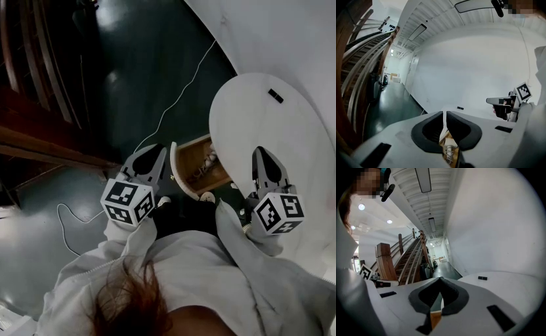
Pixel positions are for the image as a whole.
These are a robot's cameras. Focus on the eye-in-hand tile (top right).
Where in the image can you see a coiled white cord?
(449, 152)

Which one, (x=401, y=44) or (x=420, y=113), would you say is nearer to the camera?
(x=420, y=113)

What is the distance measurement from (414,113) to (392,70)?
5.345 metres

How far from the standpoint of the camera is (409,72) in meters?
2.688

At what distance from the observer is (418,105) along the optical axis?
1640 mm

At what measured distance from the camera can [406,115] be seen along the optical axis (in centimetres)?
107.3

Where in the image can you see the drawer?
[448, 139]

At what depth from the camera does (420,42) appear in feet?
7.405

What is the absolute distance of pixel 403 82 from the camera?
3.190 metres

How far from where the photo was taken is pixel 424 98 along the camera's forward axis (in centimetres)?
145.8

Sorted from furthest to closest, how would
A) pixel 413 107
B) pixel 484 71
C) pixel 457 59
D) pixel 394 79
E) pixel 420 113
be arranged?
pixel 394 79
pixel 413 107
pixel 420 113
pixel 457 59
pixel 484 71

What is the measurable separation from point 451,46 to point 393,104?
2.123 meters

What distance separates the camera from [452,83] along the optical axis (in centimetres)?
98.5

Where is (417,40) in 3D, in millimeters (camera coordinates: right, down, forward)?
(-1122, -2039, 2136)

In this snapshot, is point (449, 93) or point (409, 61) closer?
point (449, 93)

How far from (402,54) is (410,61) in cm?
241.6

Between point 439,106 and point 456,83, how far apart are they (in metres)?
0.600

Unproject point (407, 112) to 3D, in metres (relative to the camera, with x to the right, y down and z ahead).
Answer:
(-0.826, 0.700, 1.188)

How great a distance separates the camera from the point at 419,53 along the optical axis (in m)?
2.194
